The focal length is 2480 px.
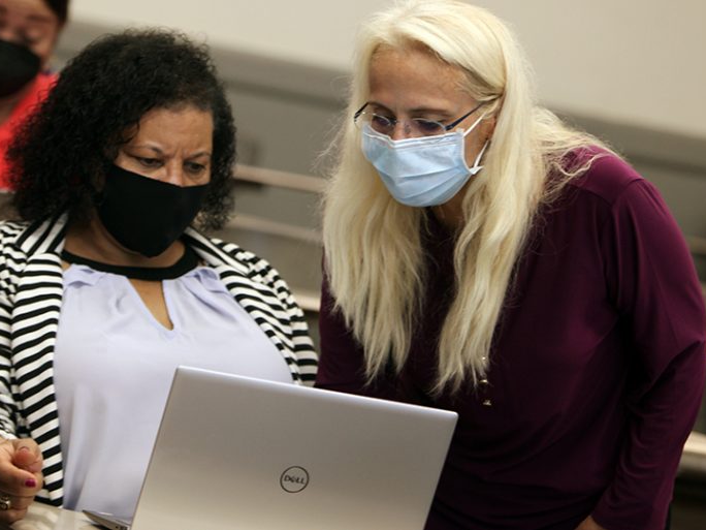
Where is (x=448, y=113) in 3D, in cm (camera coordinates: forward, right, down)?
(335, 13, -20)

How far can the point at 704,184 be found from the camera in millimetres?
10345

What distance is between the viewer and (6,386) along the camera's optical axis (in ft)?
11.8

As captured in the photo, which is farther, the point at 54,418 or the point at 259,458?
the point at 54,418

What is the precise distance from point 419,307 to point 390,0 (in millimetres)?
526

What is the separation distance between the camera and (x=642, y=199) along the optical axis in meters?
3.37

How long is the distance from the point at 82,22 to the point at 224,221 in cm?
486

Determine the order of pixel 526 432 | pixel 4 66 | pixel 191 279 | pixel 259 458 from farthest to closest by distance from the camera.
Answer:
pixel 4 66
pixel 191 279
pixel 526 432
pixel 259 458

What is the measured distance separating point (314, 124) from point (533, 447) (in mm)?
6644

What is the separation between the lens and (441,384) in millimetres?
3554

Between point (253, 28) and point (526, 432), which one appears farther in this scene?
point (253, 28)

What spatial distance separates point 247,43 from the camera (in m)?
9.51

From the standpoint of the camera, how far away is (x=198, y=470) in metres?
2.98

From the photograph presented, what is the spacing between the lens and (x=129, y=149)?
397 cm

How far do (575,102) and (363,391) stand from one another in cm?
616

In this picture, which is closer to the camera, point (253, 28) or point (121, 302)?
point (121, 302)

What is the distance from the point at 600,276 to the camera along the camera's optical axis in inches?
135

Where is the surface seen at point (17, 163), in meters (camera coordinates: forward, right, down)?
(4.22, -0.57, -0.17)

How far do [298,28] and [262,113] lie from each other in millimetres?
632

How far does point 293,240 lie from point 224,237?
224 mm

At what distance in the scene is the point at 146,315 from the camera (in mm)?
3899

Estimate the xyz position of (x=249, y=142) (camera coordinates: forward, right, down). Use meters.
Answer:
(9.89, -0.41, -0.49)

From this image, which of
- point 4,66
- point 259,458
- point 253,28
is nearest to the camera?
point 259,458
